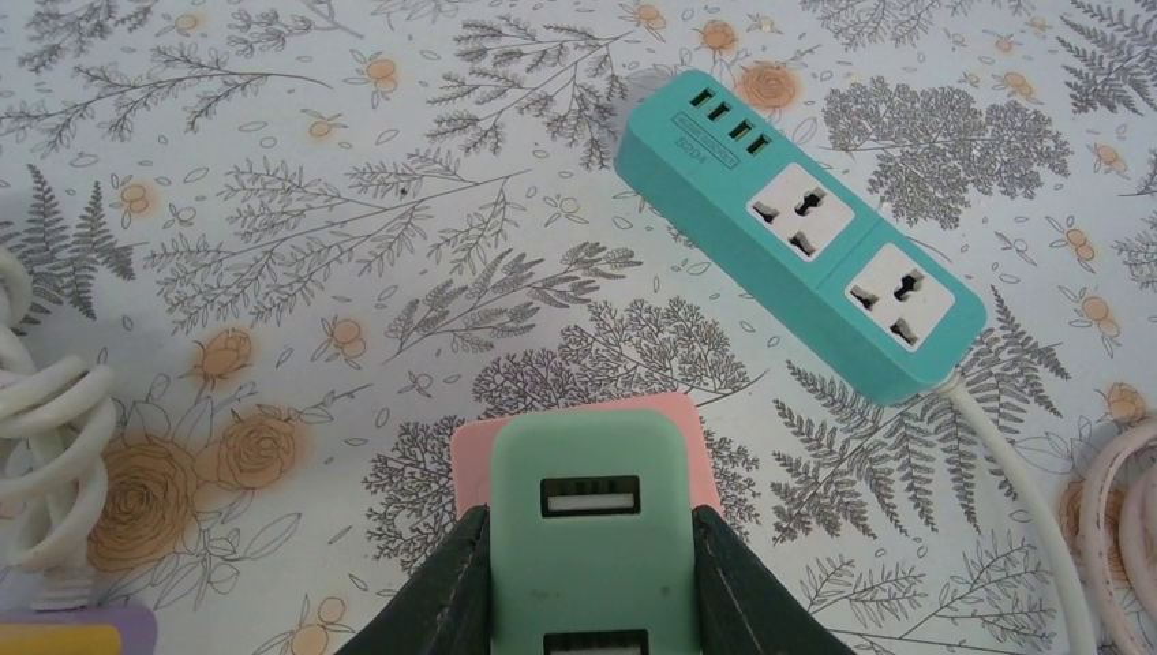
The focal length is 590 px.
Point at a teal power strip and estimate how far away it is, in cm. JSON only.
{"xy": [882, 313], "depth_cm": 22.1}
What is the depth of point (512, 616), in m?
0.075
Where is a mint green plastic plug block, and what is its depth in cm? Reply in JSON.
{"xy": [592, 572], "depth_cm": 7.4}
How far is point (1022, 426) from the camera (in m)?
0.243
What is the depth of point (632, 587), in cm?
7.4
